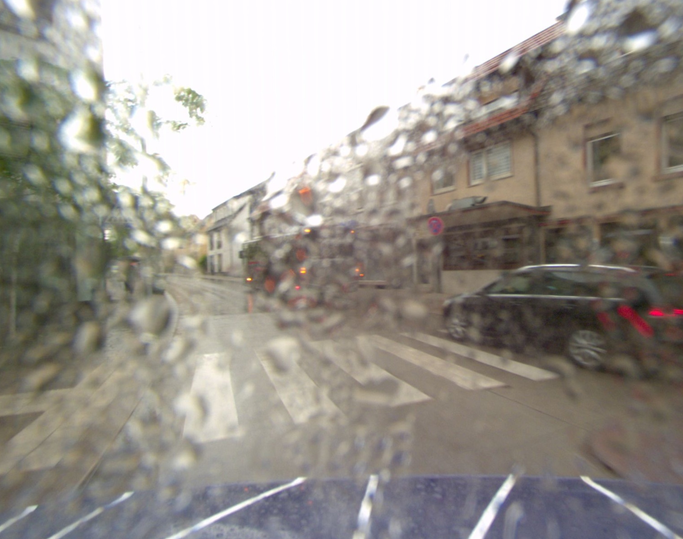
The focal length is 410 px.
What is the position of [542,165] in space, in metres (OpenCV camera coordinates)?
(6.71, -3.47, 13.17)

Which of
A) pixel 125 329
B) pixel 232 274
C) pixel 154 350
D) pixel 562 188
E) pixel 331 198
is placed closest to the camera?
pixel 154 350

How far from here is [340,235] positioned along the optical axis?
16.5 metres

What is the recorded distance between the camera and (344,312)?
1378 cm

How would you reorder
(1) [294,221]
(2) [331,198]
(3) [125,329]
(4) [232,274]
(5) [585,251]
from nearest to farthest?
(3) [125,329] < (5) [585,251] < (2) [331,198] < (1) [294,221] < (4) [232,274]

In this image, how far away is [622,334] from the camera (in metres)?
4.86

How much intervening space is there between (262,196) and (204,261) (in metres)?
16.4

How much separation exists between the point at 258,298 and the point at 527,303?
1541 cm

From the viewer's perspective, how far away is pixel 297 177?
3654 centimetres

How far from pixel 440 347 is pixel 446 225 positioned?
8908 mm

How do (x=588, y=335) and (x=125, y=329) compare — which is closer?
(x=588, y=335)

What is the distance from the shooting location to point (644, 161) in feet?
34.1

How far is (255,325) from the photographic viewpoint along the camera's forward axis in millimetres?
11781

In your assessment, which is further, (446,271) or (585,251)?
(446,271)

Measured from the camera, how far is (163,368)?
726 cm

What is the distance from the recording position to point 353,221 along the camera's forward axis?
22.1m

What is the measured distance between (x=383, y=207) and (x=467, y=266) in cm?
725

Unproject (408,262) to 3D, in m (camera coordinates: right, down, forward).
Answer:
(3.31, -0.36, 19.72)

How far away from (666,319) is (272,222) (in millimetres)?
33143

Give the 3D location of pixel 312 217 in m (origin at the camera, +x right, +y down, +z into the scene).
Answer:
(-1.86, -3.53, 28.41)

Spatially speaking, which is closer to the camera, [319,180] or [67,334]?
[67,334]

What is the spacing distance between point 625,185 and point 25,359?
14.5m

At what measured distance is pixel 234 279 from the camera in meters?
39.6
